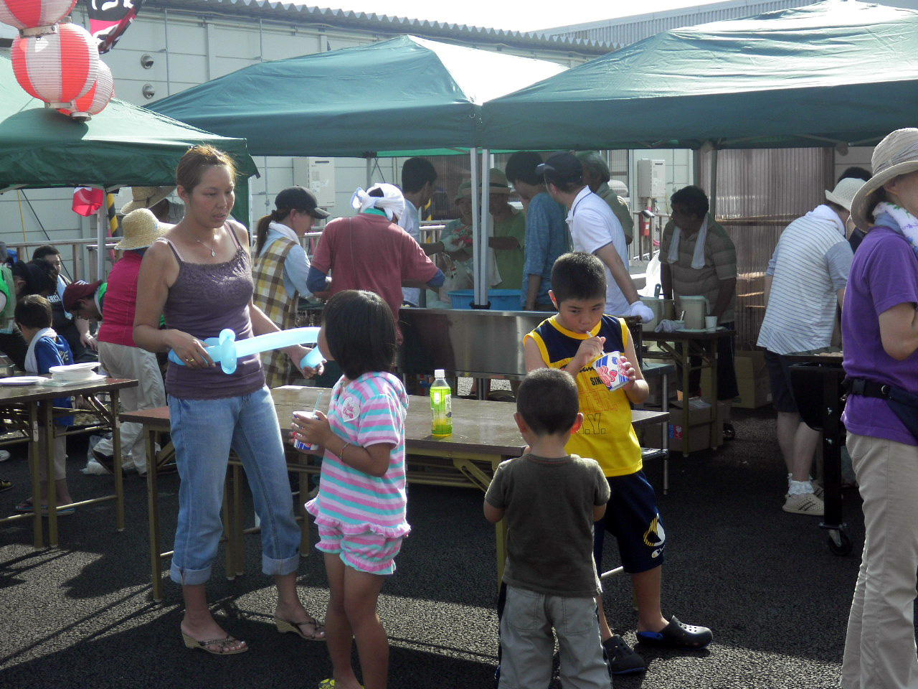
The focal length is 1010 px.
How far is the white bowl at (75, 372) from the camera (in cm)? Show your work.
Edge pixels: (49, 371), (100, 365)
True size ≈ 27.0 cm
Size in pixels = sqrt((100 - 49)^2 + (371 - 365)^2) = 51 px
Depth = focal length * true size / size in pixels = 1010 * 27.0 / 51 = 534.7 cm
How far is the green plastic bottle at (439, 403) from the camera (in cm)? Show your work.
Edge pixels: (440, 368), (441, 438)
True size ≈ 25.2 cm
Size in pixels = sqrt((441 - 440)^2 + (438 - 368)^2) = 70 px
Depth = focal length * true size / size in pixels = 1010 * 25.2 / 70 = 363.6 cm
